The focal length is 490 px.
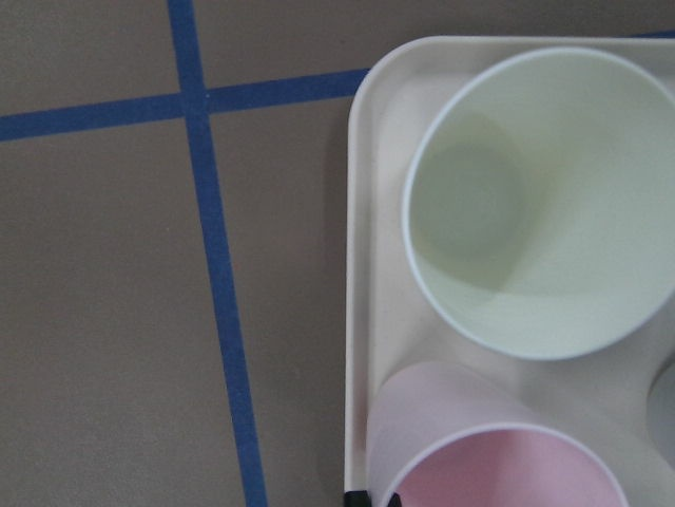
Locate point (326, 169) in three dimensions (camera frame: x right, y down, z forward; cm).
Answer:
(-0.5, -3.6, 20.3)

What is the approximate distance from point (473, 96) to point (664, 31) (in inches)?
4.24

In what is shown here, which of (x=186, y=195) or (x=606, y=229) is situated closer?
(x=606, y=229)

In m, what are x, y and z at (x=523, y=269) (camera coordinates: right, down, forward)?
(0.070, 0.005, 0.185)

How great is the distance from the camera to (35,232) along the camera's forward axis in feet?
0.671

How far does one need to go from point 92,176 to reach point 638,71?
19.3 cm

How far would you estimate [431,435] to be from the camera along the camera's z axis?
0.507 ft

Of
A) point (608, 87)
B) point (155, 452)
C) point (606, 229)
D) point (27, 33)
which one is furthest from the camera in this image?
point (155, 452)

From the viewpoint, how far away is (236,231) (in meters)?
0.206

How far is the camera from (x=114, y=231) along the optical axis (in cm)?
20.5

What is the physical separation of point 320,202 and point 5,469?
185 millimetres

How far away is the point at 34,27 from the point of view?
0.194 m

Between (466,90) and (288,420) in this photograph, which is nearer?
(466,90)

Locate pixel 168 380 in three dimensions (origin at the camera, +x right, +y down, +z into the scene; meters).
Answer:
(-0.074, 0.054, 0.214)

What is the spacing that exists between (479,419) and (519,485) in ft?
0.194

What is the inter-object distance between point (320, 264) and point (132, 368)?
3.68 inches

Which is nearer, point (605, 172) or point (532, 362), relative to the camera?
point (605, 172)

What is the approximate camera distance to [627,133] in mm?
136

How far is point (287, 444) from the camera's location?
21.8 centimetres

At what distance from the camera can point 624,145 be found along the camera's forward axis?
13.9 centimetres

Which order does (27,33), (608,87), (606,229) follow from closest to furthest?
(608,87) < (606,229) < (27,33)

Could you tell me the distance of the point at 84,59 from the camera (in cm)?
19.6
